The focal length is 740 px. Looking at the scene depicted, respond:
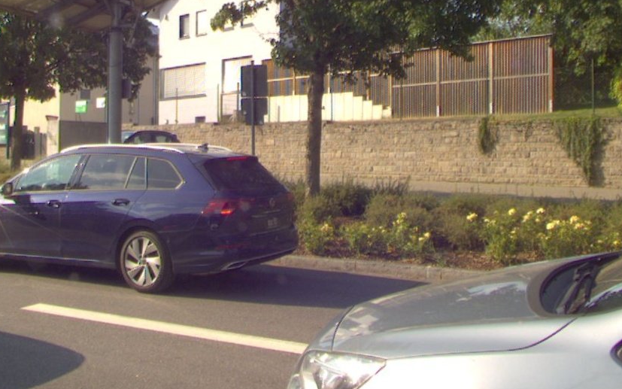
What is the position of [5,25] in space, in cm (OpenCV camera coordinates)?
(-835, -441, 1915)

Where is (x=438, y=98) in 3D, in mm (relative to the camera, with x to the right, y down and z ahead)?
(4603, -3424, 27852)

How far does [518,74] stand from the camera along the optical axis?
2587 cm

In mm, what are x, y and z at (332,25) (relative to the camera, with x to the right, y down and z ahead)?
(307, -2424, 10969)

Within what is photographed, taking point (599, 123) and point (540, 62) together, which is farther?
point (540, 62)

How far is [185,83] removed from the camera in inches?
1651

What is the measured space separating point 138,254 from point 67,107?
47604mm

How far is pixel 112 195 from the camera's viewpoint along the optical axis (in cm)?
754

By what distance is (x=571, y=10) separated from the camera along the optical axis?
21746 mm

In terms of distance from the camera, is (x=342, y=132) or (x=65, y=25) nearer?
(x=65, y=25)

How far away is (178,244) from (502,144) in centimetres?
1833

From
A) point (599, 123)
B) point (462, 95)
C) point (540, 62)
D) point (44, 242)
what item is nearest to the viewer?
point (44, 242)

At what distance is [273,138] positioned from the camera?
30.5 meters

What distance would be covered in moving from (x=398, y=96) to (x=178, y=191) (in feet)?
73.9

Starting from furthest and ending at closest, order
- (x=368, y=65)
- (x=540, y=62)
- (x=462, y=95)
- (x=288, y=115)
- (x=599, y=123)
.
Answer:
(x=288, y=115)
(x=462, y=95)
(x=540, y=62)
(x=599, y=123)
(x=368, y=65)

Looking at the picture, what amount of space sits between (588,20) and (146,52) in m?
12.8

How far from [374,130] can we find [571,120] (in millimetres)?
7035

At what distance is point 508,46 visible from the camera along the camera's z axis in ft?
85.3

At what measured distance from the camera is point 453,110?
27512mm

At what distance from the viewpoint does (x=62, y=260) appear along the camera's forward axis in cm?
788

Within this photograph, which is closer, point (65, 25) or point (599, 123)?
point (65, 25)

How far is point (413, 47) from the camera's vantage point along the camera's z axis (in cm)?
1108

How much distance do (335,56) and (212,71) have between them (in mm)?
28791
